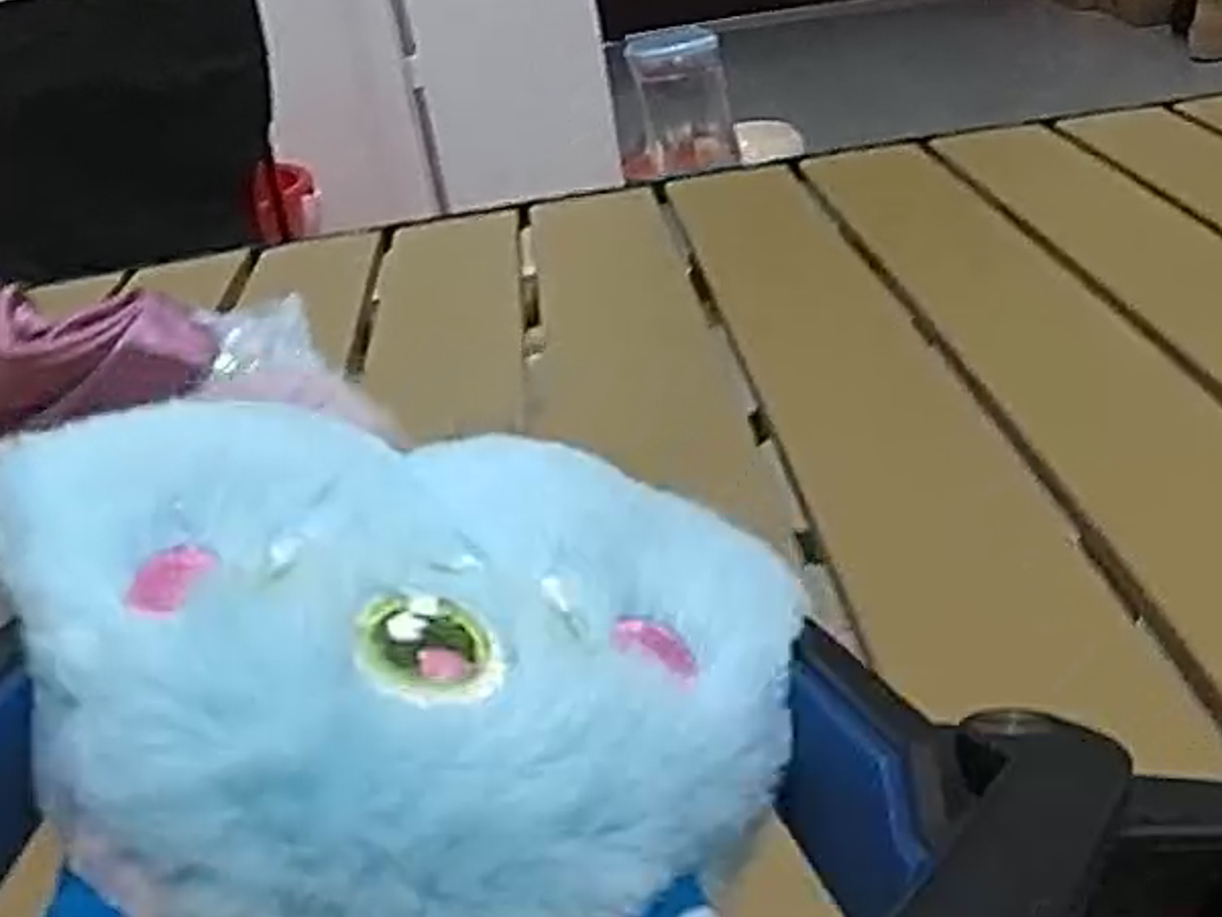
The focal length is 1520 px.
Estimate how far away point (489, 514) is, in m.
0.126
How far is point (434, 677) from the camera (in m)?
0.111
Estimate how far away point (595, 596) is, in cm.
12.1
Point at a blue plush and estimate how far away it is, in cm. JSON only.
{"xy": [396, 736], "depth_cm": 10.8}
